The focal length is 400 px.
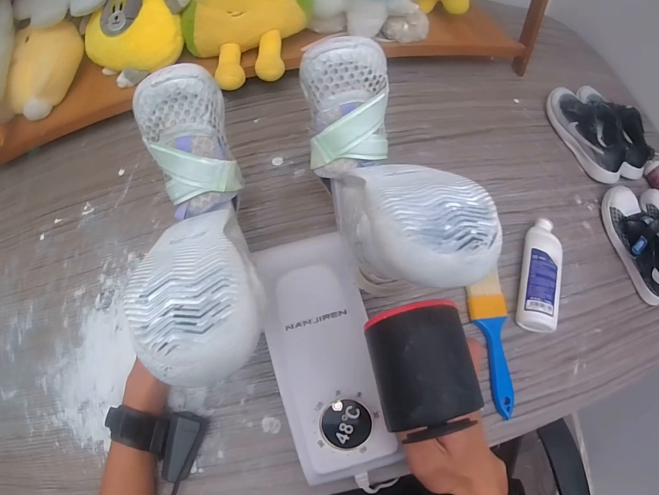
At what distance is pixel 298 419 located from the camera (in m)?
0.301

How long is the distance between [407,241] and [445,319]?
62 millimetres

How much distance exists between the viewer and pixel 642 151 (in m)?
0.482

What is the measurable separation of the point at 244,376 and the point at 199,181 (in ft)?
0.661

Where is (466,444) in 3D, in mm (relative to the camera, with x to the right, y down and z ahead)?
(101, 144, 255)

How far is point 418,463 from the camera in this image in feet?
0.807

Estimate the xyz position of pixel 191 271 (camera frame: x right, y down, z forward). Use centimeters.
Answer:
(-7.2, 1.1, 19.8)

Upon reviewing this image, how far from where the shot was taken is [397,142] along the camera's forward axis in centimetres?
52.9

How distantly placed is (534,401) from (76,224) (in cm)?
62.3

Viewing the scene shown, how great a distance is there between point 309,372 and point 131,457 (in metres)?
0.196

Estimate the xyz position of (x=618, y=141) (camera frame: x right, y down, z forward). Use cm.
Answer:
(44.1, -18.0, 48.3)

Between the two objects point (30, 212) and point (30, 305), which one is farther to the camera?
point (30, 212)

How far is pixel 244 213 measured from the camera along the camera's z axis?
0.476m

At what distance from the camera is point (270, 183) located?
492mm

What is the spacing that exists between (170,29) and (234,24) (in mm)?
107

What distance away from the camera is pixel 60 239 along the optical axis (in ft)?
1.529

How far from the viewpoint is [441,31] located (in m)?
0.606

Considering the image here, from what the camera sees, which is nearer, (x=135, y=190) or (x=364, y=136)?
(x=364, y=136)

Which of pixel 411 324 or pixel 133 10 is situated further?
pixel 133 10

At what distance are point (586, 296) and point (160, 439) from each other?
0.513 meters

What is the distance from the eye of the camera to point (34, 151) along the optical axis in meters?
0.545

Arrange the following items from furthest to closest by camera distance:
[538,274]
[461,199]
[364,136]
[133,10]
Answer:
[133,10] > [538,274] > [364,136] > [461,199]

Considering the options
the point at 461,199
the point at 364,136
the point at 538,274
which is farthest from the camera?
the point at 538,274
